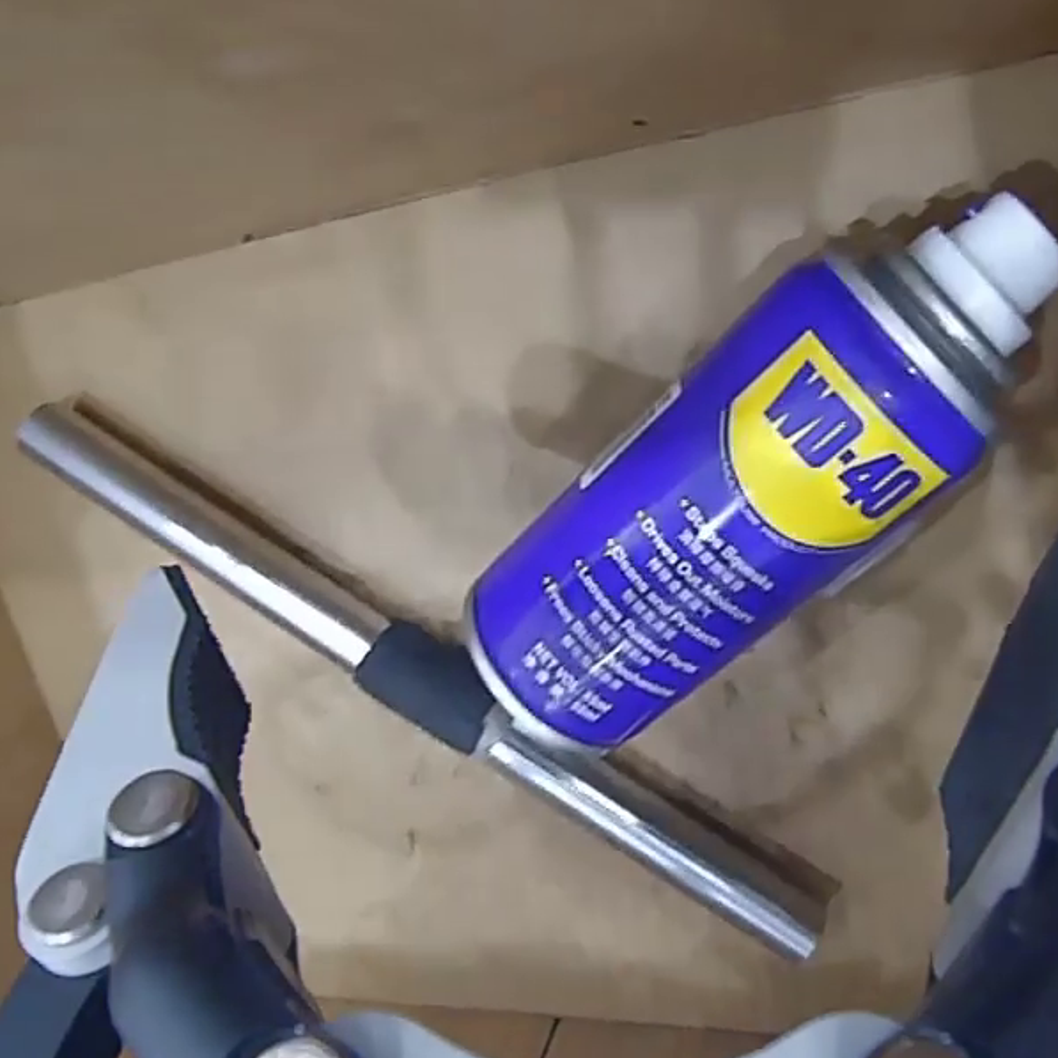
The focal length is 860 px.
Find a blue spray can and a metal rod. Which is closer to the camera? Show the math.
Blue spray can: at (846, 401), depth: about 12.5 cm
Metal rod: at (768, 894), depth: about 19.5 cm
Comparison: 12.5 < 19.5
Closer: blue spray can
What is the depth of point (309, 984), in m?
0.262
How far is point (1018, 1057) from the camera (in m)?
0.062
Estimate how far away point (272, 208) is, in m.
0.162
